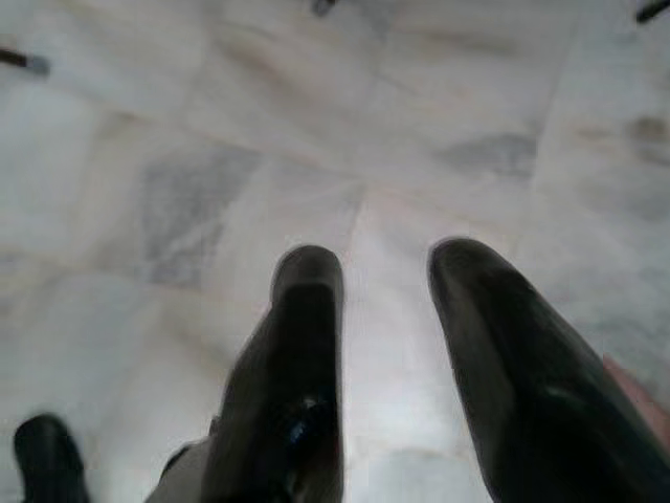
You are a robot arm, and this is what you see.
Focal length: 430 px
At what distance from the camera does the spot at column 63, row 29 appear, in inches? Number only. 30.0
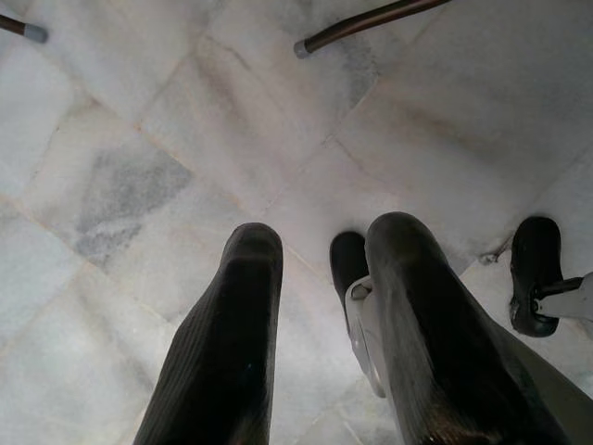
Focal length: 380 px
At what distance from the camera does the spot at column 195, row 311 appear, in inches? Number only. 3.1
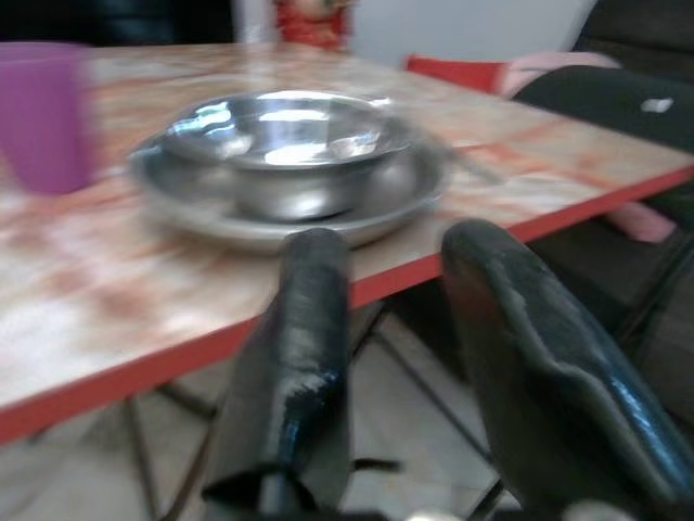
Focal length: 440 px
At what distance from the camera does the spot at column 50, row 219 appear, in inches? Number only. 9.9
